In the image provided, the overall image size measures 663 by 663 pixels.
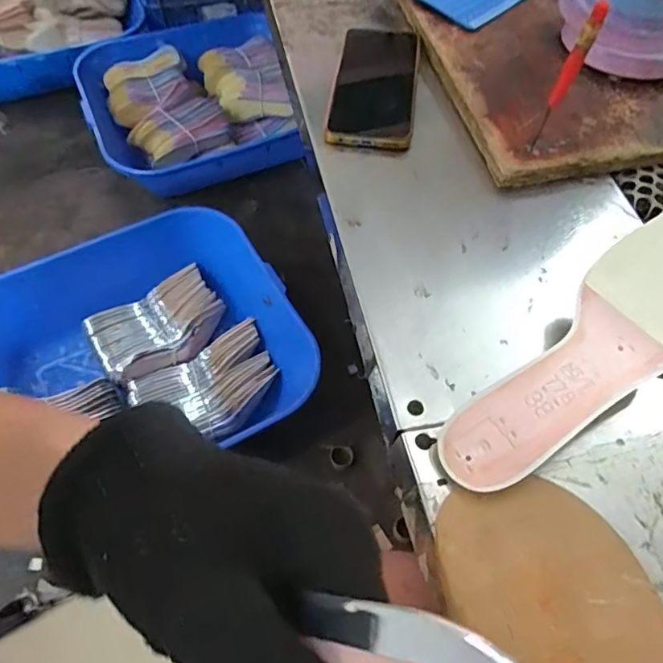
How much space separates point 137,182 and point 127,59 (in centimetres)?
40.5

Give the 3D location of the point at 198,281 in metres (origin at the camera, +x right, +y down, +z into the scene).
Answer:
(-0.282, -0.106, 1.183)

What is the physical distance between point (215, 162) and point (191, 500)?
4.042 ft

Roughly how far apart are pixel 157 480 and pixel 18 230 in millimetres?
1382

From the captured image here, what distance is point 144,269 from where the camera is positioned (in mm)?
1151

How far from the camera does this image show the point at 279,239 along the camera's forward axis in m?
1.41

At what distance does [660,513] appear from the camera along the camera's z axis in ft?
1.04

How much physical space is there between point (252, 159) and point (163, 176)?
0.21 meters

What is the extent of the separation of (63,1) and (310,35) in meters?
1.38

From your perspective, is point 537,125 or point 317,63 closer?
point 537,125

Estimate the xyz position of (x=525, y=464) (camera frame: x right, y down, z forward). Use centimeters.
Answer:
(10.9, 7.5, 31.6)

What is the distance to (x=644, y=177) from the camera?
46.7cm

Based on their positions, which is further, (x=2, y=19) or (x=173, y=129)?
(x=2, y=19)

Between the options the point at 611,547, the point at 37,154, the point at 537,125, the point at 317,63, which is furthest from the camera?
the point at 37,154

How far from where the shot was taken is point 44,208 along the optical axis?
4.291ft

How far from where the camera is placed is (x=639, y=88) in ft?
1.65

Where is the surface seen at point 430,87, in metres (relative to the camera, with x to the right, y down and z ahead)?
(0.090, -0.223, 0.513)

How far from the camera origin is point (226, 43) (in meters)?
1.54

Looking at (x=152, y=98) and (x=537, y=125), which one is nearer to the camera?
(x=537, y=125)

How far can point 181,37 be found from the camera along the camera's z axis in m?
1.49

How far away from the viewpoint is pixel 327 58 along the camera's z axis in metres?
0.54

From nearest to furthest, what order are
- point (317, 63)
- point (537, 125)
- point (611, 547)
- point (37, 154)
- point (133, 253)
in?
1. point (611, 547)
2. point (537, 125)
3. point (317, 63)
4. point (133, 253)
5. point (37, 154)

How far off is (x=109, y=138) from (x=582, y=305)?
132.7 centimetres
